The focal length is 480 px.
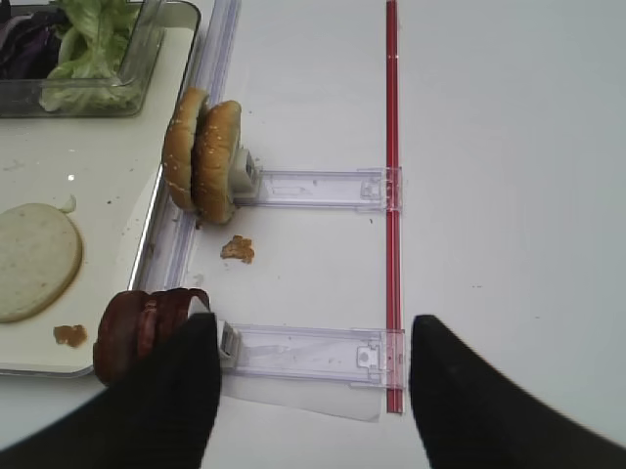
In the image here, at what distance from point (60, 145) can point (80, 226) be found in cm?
9.2

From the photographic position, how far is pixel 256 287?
1.162 ft

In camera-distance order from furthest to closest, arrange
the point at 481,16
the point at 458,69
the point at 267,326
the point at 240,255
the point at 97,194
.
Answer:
the point at 481,16 → the point at 458,69 → the point at 97,194 → the point at 240,255 → the point at 267,326

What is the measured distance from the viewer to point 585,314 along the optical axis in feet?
1.081

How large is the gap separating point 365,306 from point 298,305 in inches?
1.89

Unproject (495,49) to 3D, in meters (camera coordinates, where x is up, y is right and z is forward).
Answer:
(0.161, 0.169, 0.453)

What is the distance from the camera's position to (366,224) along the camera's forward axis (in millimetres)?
373

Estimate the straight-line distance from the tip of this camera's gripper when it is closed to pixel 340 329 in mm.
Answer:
221

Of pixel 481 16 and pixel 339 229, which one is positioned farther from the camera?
pixel 481 16

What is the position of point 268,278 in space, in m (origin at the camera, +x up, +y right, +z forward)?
(-0.044, -0.035, 0.357)

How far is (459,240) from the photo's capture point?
14.24 inches

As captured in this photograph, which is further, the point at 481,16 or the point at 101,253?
the point at 481,16

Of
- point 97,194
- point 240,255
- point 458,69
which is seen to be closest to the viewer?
point 240,255

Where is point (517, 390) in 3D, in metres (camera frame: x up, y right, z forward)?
(-0.030, 0.035, 0.083)

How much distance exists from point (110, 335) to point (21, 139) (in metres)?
0.267

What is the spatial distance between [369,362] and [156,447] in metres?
0.261

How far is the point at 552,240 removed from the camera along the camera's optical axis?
1.169 feet

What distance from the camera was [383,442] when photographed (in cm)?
30.1

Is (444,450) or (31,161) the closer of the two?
(444,450)

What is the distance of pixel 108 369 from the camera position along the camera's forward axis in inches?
10.53

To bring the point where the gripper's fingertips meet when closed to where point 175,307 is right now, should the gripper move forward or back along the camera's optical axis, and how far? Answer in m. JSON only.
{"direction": "forward", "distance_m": 0.172}

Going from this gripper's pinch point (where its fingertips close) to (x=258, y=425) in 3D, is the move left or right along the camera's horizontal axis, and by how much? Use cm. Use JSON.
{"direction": "left", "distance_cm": 3.7}

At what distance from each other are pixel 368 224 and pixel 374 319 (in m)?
0.076

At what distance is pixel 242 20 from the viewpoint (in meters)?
0.497

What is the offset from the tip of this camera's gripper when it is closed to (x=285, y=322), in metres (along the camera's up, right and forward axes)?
(-0.041, -0.022, 0.221)

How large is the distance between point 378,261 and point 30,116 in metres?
0.347

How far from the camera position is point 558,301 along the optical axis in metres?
0.335
